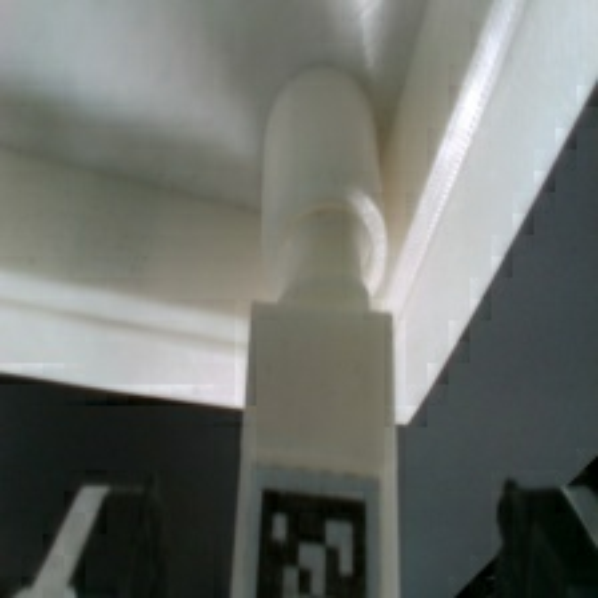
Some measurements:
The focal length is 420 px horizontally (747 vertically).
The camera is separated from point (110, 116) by 4.7 inches.
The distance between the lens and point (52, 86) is 4.5 inches.
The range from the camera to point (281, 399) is 3.4 inches.
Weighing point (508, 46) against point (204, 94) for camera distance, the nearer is point (508, 46).
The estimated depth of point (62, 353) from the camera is 5.0 inches.
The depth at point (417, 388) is 5.7 inches.
